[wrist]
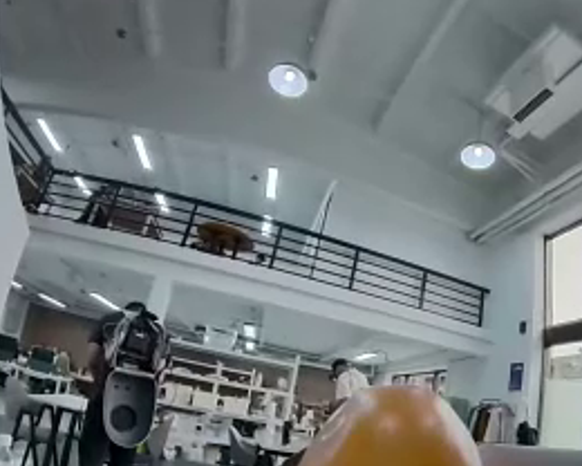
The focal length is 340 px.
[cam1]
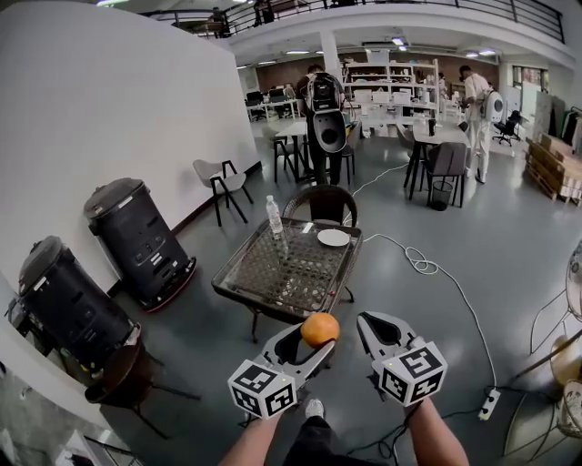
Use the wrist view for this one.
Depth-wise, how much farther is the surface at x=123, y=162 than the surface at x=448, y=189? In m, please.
About 1.42 m
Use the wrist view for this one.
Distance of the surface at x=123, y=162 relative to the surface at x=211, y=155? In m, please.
About 1.91 m
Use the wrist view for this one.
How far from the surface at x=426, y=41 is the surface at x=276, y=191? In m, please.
About 3.87 m
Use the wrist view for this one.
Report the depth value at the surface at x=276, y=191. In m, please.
About 7.13 m
